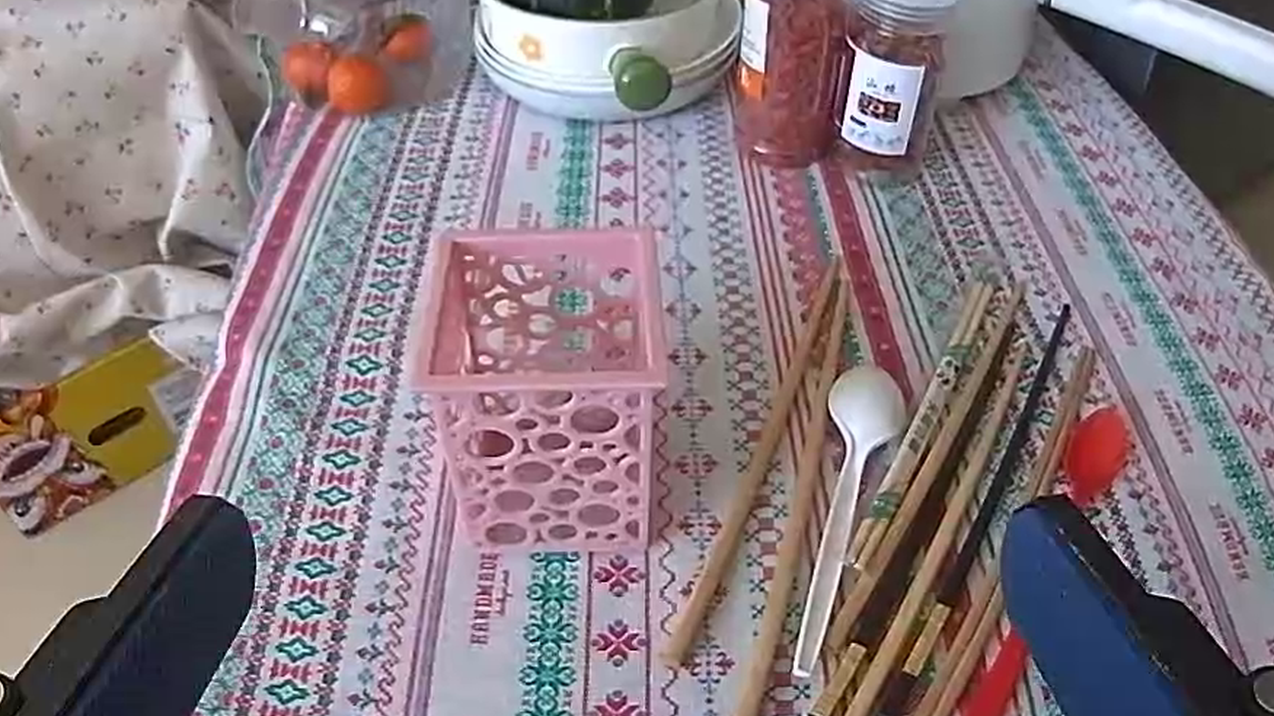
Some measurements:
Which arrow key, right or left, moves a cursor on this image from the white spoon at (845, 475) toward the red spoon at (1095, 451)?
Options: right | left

right

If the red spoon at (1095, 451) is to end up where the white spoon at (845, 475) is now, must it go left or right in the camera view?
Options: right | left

left

